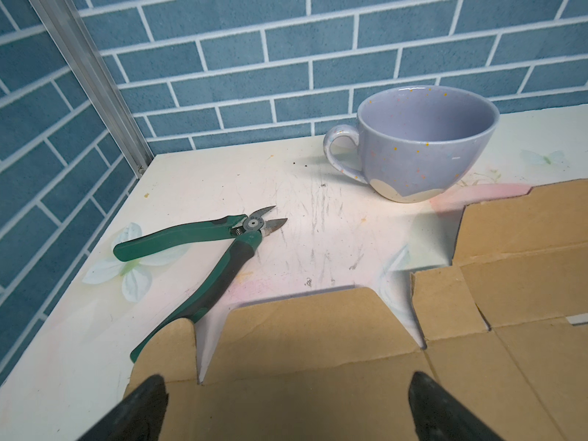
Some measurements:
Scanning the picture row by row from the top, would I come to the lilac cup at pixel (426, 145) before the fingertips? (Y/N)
Y

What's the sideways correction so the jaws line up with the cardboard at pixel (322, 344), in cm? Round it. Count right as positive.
3

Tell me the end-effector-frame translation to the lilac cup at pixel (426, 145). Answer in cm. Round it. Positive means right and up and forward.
12, 6, 15

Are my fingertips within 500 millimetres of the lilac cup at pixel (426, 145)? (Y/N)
Y

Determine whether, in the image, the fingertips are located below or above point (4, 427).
above

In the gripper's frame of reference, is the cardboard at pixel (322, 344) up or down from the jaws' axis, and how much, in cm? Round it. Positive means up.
-6

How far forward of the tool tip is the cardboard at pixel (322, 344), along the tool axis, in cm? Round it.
7

